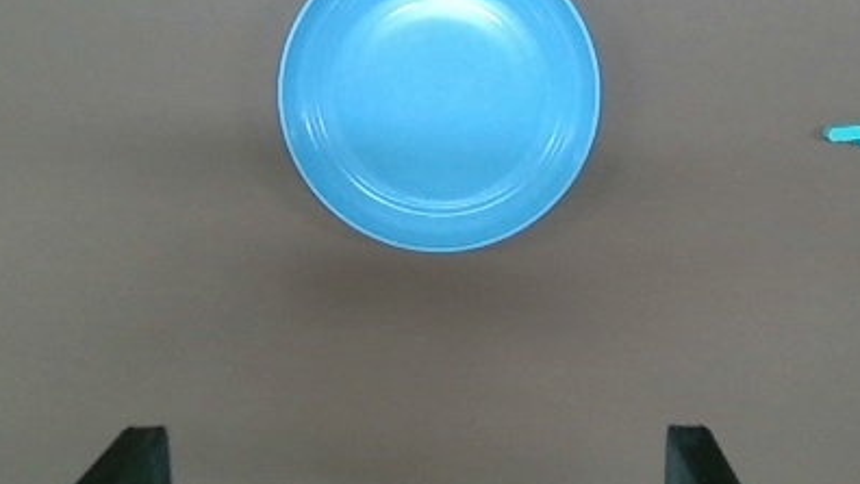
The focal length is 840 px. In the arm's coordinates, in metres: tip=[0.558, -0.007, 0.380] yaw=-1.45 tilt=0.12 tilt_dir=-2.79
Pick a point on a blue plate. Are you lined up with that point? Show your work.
Blue plate: pixel (437, 92)
Going straight down, the gripper lands at: (441, 104)
Offset right in the image ≈ -0.002 m
Offset up in the image ≈ 0.008 m
Image right, in the arm's axes = (cos(yaw), sin(yaw)) = (cos(-1.45), sin(-1.45)) = (0.121, -0.993)
Image up, in the arm's axes = (-sin(yaw), cos(yaw)) = (0.993, 0.121)
Move = offset right · image right + offset up · image up = -0.002 · (0.121, -0.993) + 0.008 · (0.993, 0.121) = (0.008, 0.003) m
Goal = tip + move = (0.558, -0.007) + (0.008, 0.003) = (0.566, -0.004) m
Distance to move = √(0.008² + 0.003²) = 0.009 m
Lined up (within 0.02 m)? 0.009 < 0.02, so yes
